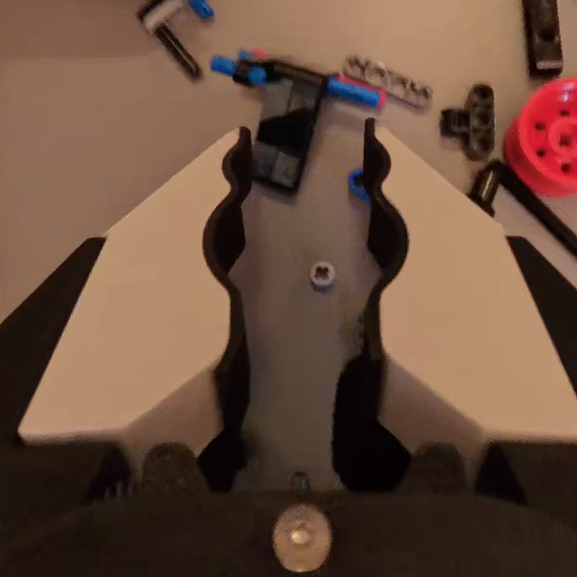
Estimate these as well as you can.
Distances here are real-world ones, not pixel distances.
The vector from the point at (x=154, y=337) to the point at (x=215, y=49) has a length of 0.129 meters.
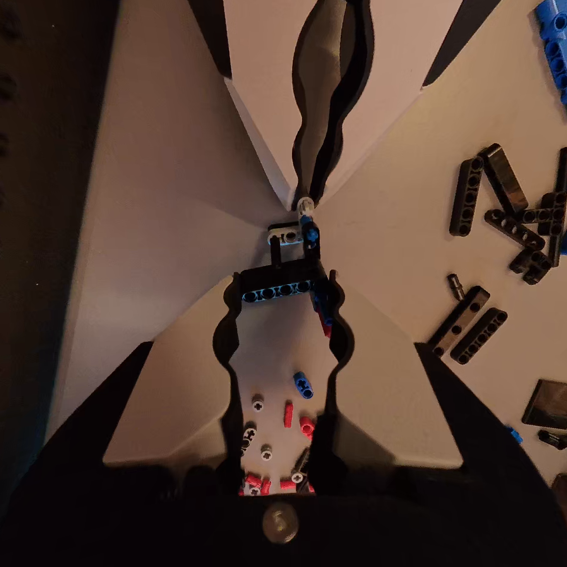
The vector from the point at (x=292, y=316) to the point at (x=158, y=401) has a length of 0.113 meters.
